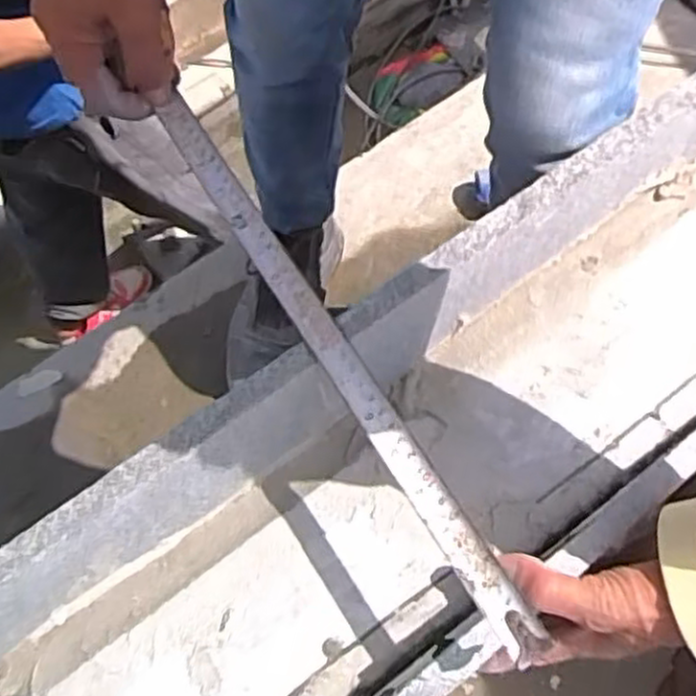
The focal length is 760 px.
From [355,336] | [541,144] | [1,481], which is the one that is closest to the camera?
[355,336]

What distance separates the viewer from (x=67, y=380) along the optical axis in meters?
1.053

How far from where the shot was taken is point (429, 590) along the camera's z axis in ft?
1.609

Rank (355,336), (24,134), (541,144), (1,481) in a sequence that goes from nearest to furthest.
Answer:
1. (355,336)
2. (541,144)
3. (1,481)
4. (24,134)

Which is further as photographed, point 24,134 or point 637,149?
point 24,134

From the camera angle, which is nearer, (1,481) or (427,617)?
(427,617)

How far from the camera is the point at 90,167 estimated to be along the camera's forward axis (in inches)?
50.97

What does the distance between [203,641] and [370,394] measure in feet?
0.666

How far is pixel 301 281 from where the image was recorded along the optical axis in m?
0.468

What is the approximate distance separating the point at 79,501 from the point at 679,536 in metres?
0.333

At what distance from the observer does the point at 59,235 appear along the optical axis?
1626mm

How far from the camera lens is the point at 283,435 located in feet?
1.669

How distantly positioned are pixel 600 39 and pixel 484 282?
0.548 ft

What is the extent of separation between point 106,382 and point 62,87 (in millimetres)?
459

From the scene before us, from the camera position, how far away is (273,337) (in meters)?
0.958

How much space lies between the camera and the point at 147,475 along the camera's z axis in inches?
16.91

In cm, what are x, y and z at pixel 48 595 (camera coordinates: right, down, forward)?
(-17.8, 14.8, 46.7)

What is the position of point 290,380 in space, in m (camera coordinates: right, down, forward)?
(-0.033, 0.018, 0.443)

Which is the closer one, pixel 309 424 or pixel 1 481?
pixel 309 424

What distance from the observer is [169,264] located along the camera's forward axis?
2.001m

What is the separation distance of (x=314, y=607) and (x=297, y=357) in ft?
0.559

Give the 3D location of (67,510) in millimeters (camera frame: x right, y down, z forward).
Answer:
(-153, 89, 426)

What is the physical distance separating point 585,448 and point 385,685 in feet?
0.661
